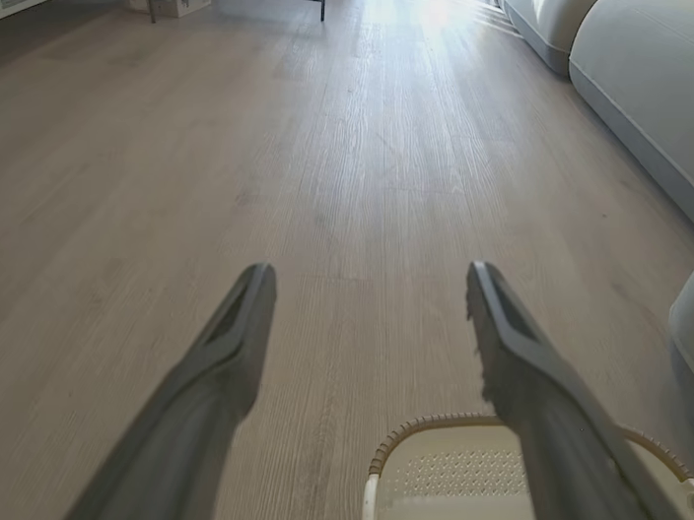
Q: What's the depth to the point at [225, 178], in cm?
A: Estimated at 106.2 centimeters.
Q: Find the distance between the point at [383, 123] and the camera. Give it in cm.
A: Looks like 132.3 centimeters.
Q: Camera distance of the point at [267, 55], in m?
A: The camera is 1.731 meters from the point at [267, 55].
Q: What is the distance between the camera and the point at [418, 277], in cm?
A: Close to 84.0 centimeters.
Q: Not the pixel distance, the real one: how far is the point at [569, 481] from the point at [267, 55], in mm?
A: About 1867 millimeters apart.
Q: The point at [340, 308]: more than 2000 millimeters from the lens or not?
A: no
